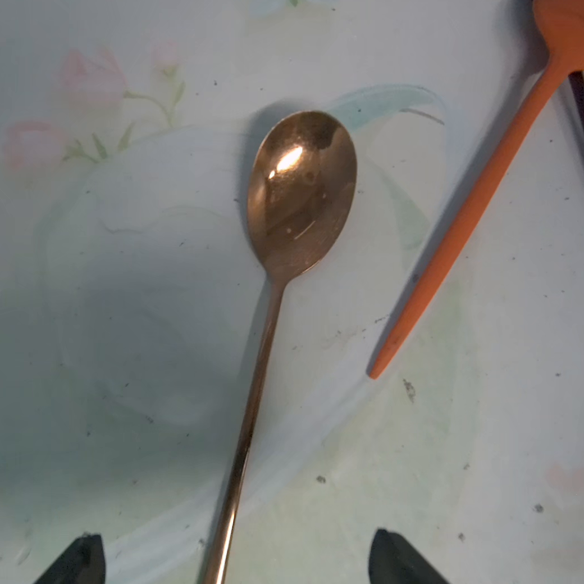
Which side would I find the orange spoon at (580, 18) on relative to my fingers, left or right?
Right.
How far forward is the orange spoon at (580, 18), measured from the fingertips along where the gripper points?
4.7 inches.
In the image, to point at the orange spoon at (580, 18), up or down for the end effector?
Up.
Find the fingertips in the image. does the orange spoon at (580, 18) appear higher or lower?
Higher.
